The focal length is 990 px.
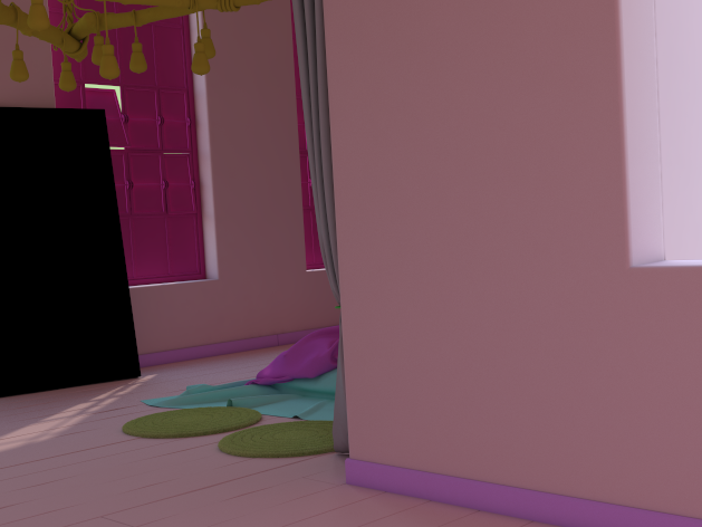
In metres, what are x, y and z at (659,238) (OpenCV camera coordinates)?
(1.07, -0.09, 3.37)

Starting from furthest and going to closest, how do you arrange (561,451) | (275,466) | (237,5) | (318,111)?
(237,5)
(275,466)
(318,111)
(561,451)

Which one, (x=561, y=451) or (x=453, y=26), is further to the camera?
(x=453, y=26)

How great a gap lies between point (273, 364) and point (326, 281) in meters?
3.42

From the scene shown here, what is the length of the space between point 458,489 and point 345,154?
1452mm

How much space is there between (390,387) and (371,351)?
18 cm

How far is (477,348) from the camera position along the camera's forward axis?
12.2 feet

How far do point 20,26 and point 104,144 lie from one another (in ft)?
8.45

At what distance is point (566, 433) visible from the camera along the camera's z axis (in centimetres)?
346

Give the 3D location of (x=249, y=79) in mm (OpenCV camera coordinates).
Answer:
(-971, -1765, 9644)

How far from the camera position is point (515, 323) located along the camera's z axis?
3.59 meters

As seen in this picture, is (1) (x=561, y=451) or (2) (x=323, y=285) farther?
(2) (x=323, y=285)

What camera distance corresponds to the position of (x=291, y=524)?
12.3ft

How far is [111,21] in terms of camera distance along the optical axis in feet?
19.9

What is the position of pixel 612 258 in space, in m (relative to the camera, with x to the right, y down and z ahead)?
(0.88, -0.02, 3.28)

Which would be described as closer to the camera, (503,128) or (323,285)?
(503,128)

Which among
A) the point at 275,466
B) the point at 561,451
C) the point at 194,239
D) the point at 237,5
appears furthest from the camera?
the point at 194,239

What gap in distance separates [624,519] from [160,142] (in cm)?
676

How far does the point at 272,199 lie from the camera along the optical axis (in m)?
9.82

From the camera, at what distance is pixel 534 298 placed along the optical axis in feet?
11.6

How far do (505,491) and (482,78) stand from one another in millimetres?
1535

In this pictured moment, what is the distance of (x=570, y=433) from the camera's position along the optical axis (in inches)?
136

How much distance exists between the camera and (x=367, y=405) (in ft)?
13.7
